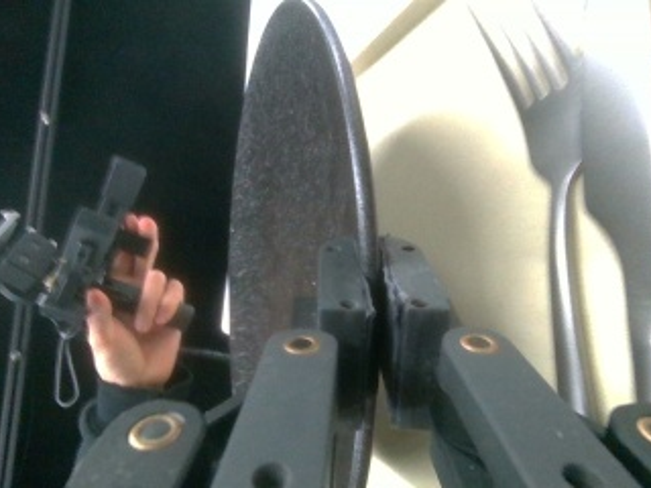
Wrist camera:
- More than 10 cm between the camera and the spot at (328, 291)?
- no
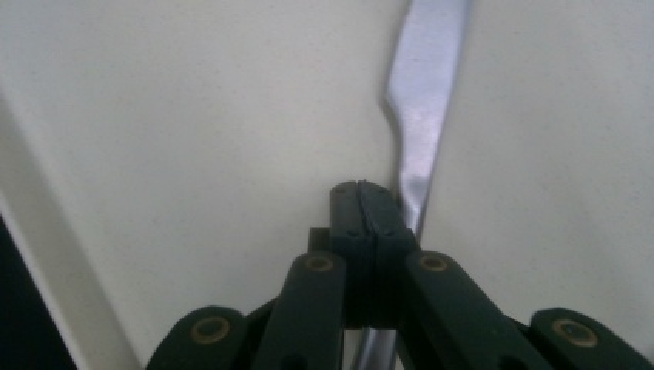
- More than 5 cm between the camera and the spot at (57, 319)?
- yes
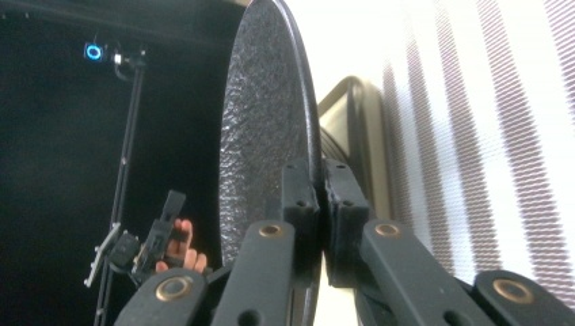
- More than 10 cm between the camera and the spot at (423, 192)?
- yes
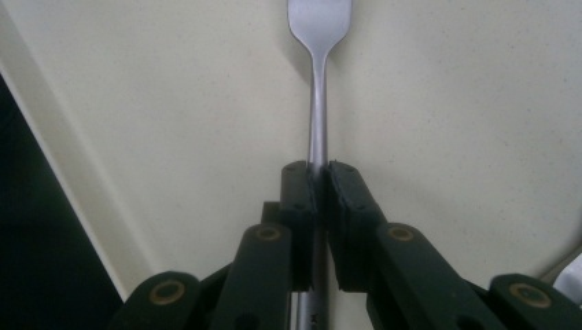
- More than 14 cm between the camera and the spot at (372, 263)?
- no
